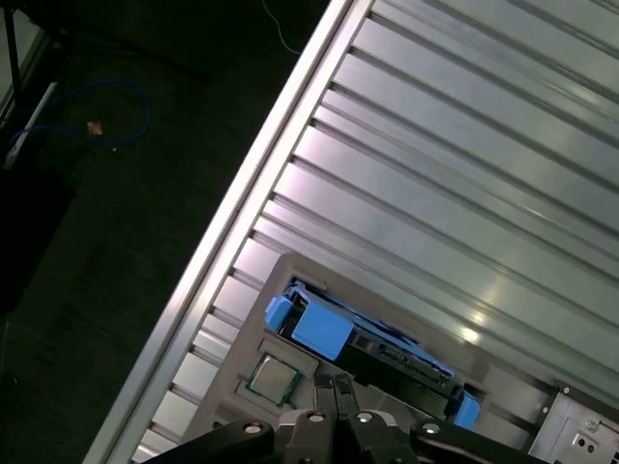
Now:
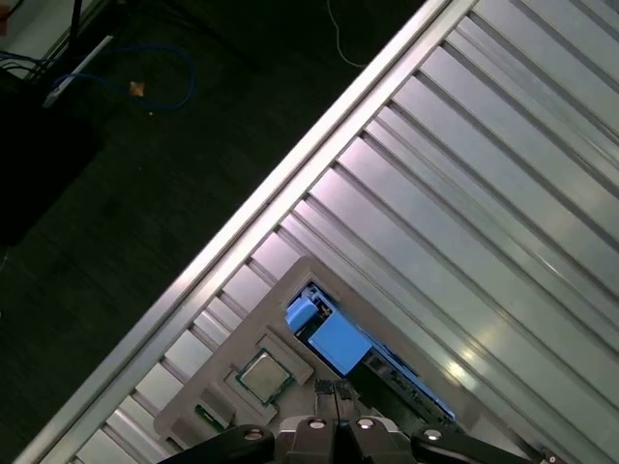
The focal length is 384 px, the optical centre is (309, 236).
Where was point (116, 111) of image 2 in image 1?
[80, 155]
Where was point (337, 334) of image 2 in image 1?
[319, 323]
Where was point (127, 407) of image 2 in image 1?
[149, 441]
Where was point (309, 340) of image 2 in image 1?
[292, 335]
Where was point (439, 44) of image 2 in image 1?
[367, 16]
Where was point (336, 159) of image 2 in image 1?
[292, 153]
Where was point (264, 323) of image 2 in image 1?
[260, 327]
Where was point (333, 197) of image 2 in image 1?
[299, 190]
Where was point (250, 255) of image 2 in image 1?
[232, 265]
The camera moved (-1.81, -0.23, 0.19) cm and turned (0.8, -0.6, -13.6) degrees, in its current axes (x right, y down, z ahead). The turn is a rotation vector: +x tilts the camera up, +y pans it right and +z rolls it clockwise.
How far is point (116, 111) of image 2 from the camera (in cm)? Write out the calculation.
Same point in image 1: (80, 155)
Lens distortion: small
With the camera's turn undone = (80, 155) rotated by (-0.8, 0.6, 13.6) degrees = (111, 110)
Shift in x = 111 - 116 = -5 px, too small to triangulate
Depth ~ 118.6 cm
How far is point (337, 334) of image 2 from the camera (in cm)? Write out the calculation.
Same point in image 1: (319, 323)
Lens distortion: small
With the camera's turn undone = (319, 323) rotated by (-0.8, 0.6, 13.6) degrees = (302, 329)
Shift in x = 302 - 337 = -35 px
Pixels from centre = 302 - 309 = -7 px
Depth = (focal length * move right - pixels from centre * move ahead) / shift = (384 * (-1.81) - (-7) * 0.19) / (-35) = (-695.04 - (-1.33)) / (-35) = -693.71 / (-35) = 19.8 cm
